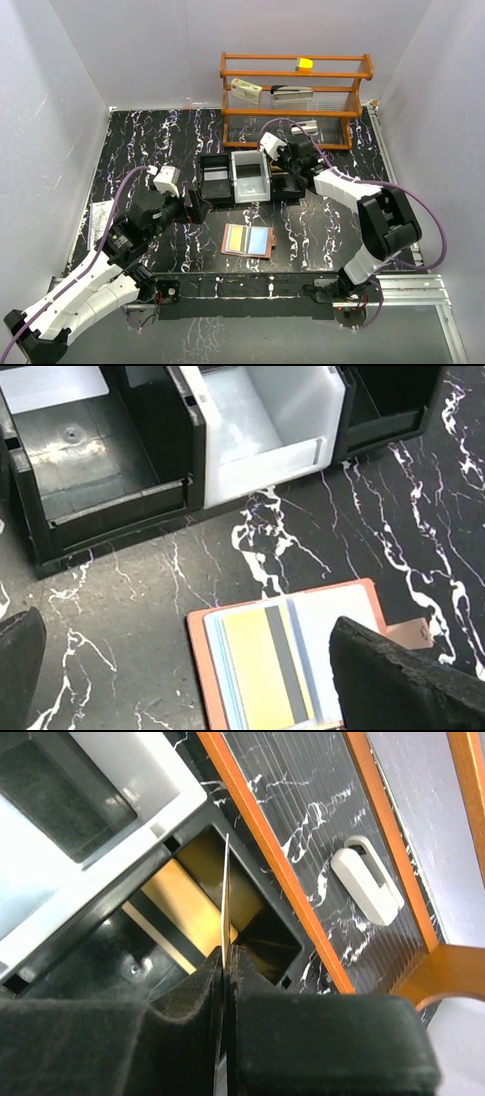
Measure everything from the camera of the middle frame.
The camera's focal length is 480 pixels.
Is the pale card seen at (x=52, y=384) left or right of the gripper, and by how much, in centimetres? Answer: 10.3 centimetres to the left, roughly.
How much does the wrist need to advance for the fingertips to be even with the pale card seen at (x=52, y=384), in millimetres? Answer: About 250 millimetres, forward only.
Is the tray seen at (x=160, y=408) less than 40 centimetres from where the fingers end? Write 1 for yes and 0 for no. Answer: 1
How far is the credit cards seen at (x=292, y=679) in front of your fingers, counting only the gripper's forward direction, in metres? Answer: Approximately 0.081 metres.
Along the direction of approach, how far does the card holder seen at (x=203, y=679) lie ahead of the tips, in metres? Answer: That'd be 0.073 metres.
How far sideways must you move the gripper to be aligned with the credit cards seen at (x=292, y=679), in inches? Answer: Should be 2.9 inches to the right.
